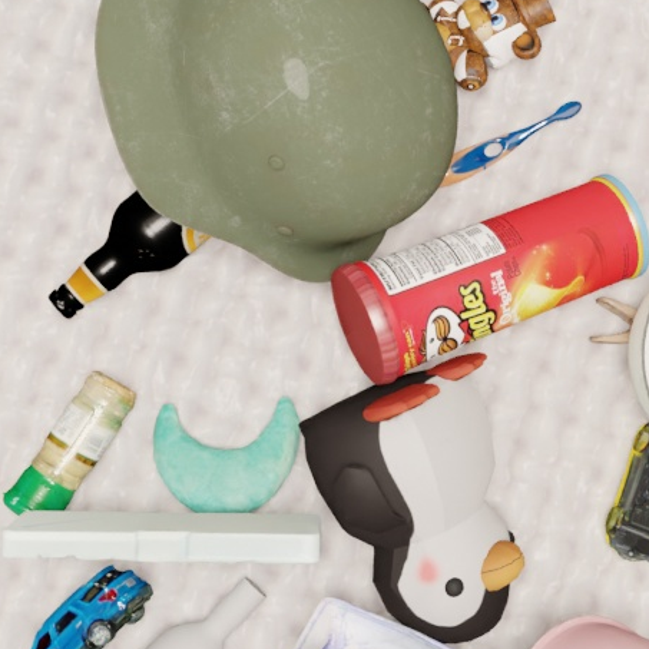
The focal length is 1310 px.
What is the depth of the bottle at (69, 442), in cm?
92.2
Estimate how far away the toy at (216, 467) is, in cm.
93.9
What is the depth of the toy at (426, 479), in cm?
91.3
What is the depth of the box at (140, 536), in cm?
87.7
